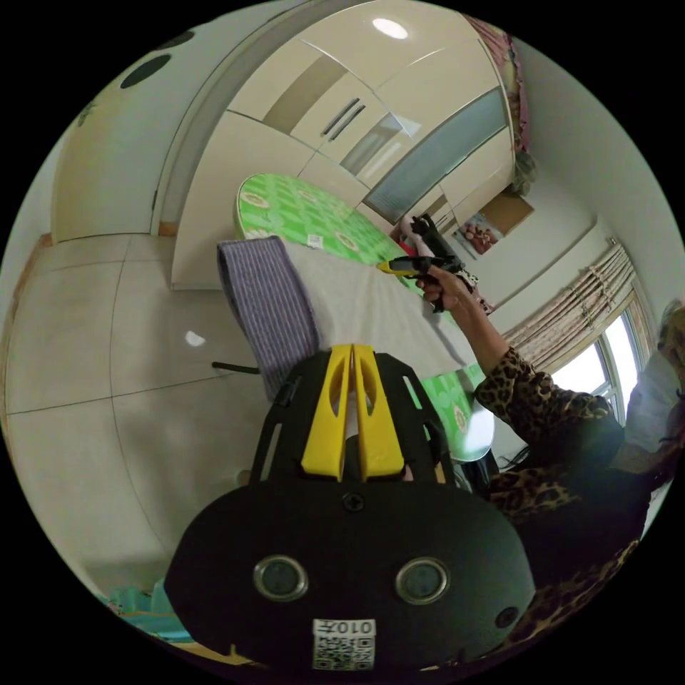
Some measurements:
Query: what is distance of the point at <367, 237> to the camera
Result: Depth: 78.5 centimeters.
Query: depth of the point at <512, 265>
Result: Looks like 214.4 centimeters.
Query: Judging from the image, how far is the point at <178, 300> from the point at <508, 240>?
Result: ~380.0 centimeters
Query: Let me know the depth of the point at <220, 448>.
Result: It's 75.2 centimeters away.
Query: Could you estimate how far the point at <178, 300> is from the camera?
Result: It's roughly 95.8 centimeters from the lens.
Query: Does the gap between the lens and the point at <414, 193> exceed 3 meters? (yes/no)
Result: no
